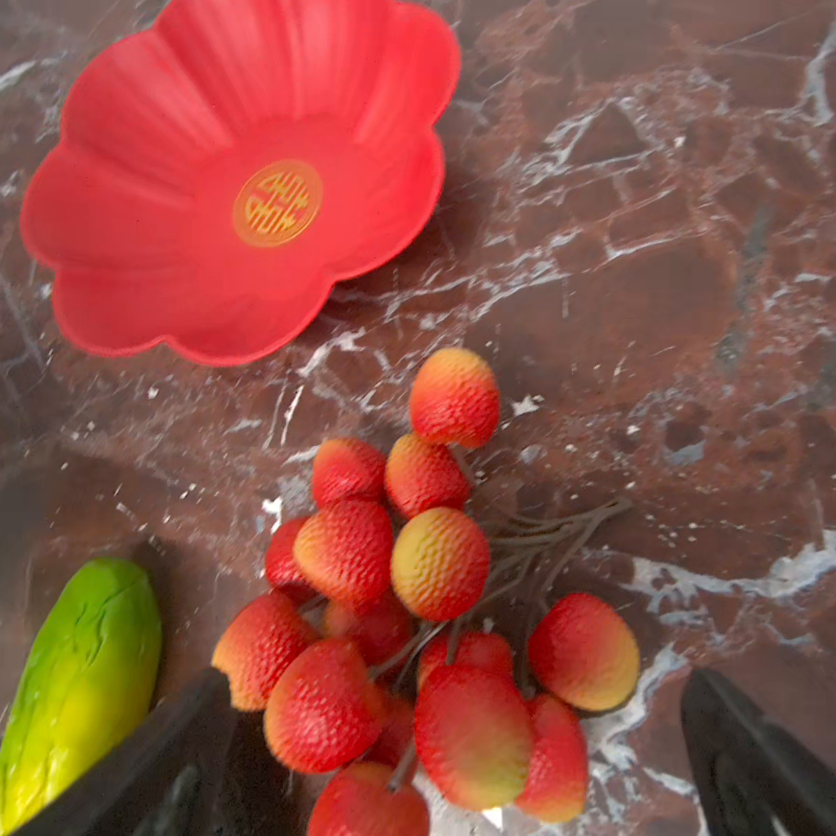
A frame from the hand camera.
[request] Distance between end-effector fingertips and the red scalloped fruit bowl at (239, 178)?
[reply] 32.4 cm away.
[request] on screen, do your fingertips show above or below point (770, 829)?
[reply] In the shot, the fingertips are above point (770, 829).
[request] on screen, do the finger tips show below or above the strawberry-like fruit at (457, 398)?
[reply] In the image, the finger tips are below the strawberry-like fruit at (457, 398).
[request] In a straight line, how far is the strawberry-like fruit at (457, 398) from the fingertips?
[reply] The fingertips are 10.5 cm from the strawberry-like fruit at (457, 398).
